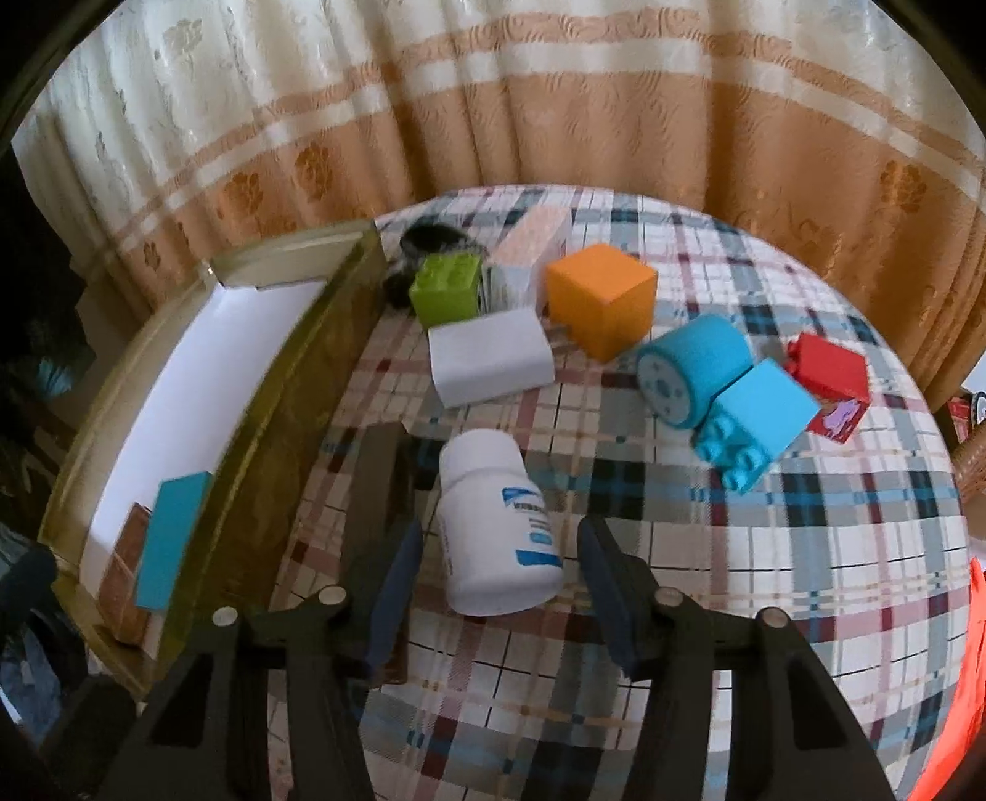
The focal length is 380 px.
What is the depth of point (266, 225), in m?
0.476
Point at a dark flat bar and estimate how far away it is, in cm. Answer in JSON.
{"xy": [376, 487], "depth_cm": 12.8}
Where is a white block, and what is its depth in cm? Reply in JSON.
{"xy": [490, 364], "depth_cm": 15.8}
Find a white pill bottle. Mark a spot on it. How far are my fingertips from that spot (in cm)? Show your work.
Where the fingertips would meet: at (500, 528), depth ≈ 12.9 cm
White pill bottle: at (500, 530), depth ≈ 10.0 cm
Forward = object depth − fingertip depth = 10.0 − 12.9 = -2.9 cm
Right of the fingertips ≈ 0.0 cm
Down from the fingertips ≈ -0.7 cm
Straight-line distance = √(forward² + right² + down²) = √((-2.9)² + 0.0² + (-0.7)²) = 3.0 cm
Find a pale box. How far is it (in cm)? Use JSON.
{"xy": [533, 247], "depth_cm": 17.3}
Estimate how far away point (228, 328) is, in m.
0.240
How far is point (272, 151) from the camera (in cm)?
31.1
